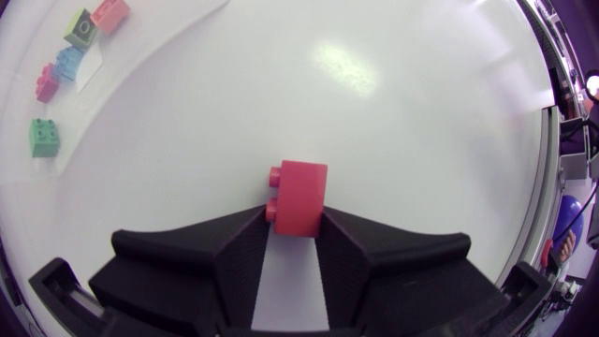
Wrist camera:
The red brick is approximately twenty-three millimetres in width.
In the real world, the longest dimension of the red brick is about thirty-five millimetres.
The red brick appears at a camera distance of ninety-five millimetres.
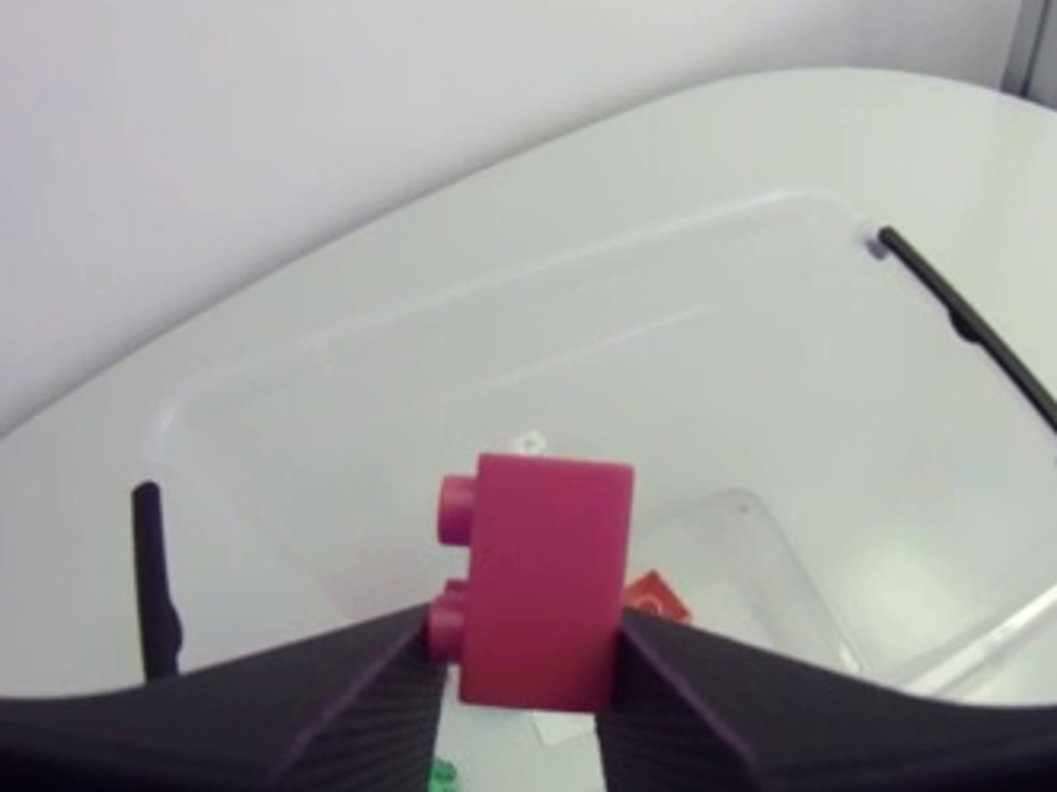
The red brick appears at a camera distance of ninety-seven millimetres.
